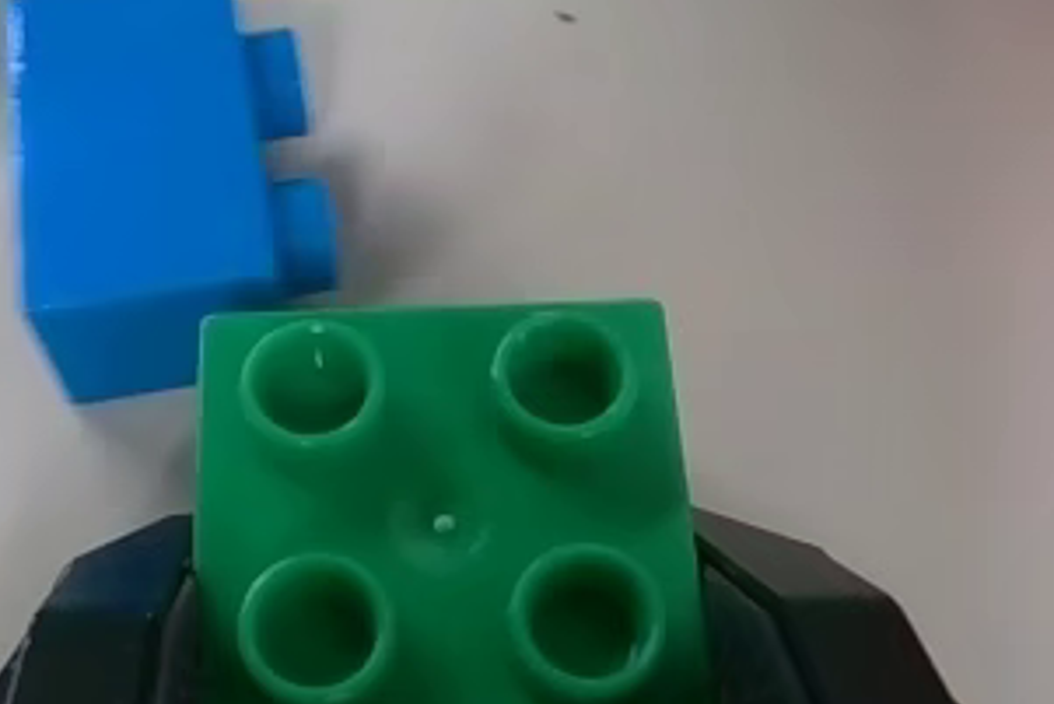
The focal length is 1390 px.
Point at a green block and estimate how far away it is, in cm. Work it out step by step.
Pixel: (442, 495)
Opposite edges: (197, 575), (694, 557)
Apparent size = sqrt((694 - 197)**2 + (575 - 557)**2) = 497 px
Actual size ~ 2.9 cm
Distance from the camera = focal length * actual size / apparent size = 1390 * 2.9 / 497 = 8.1 cm
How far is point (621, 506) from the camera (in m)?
0.082
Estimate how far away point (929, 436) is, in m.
0.112
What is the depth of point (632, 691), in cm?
7.6
